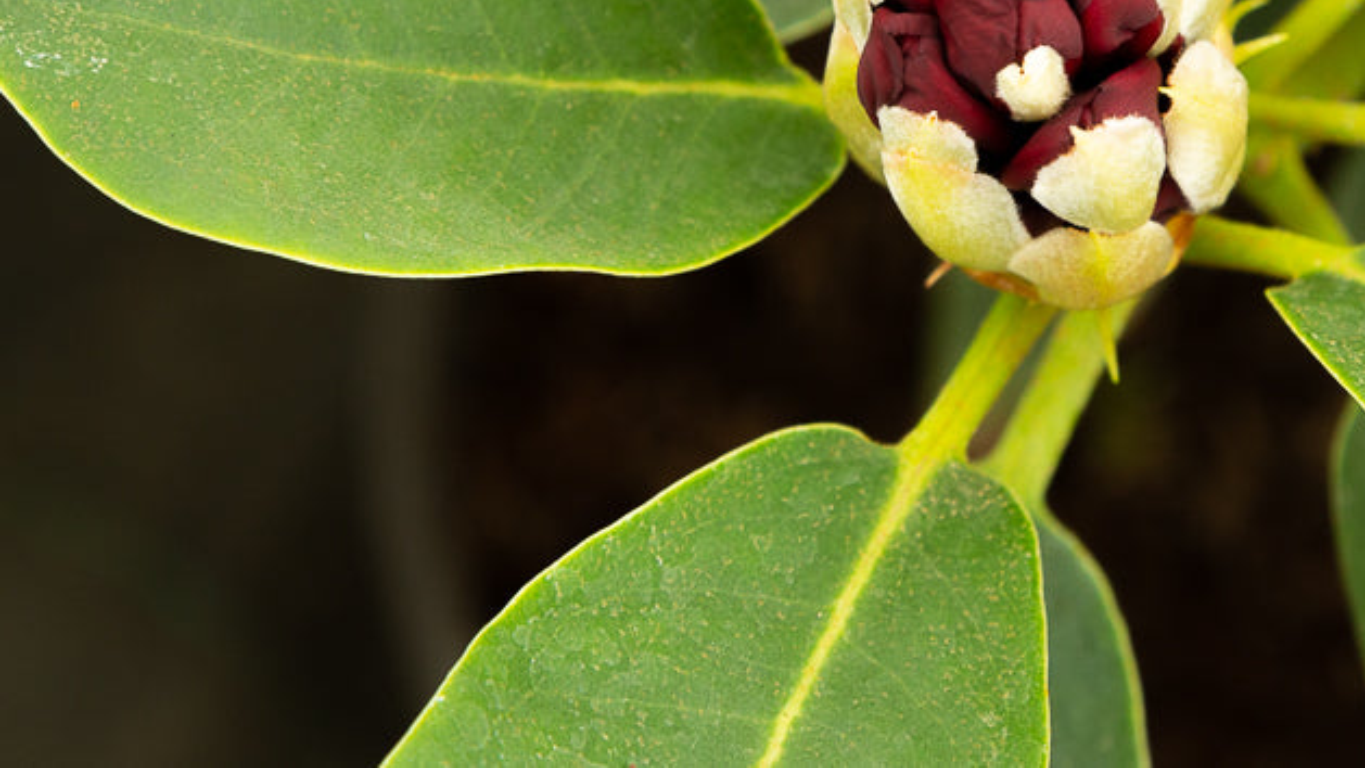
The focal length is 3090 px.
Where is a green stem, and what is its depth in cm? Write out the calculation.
Position in the image: (1055, 400)
Edges: (1008, 487), (1138, 296)
Apparent span = √((1138 - 1008)² + (487 - 296)²) = 231 px
True span ≈ 1.9 cm
Depth = focal length · true span / apparent span = 3090 · 1.9 / 231 = 25.4 cm
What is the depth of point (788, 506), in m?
0.233
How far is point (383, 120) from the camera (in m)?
0.224
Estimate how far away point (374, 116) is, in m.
0.224
